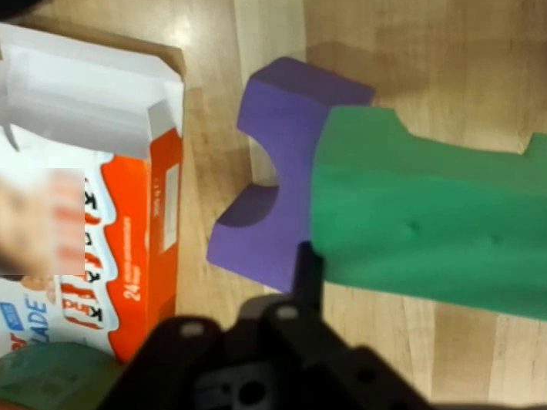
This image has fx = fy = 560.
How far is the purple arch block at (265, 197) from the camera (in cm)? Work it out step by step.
Real span ~ 8.0 cm
Opposite edges: (235, 272), (318, 68)
Span in the image = sqrt((318 - 235)**2 + (272 - 68)**2) = 220 px
Distance from the camera = focal length * real span / span in the image = 560 * 8.0 / 220 = 20.4 cm
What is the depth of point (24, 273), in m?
0.251
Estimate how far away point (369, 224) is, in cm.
13.9
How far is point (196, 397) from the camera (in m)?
0.099
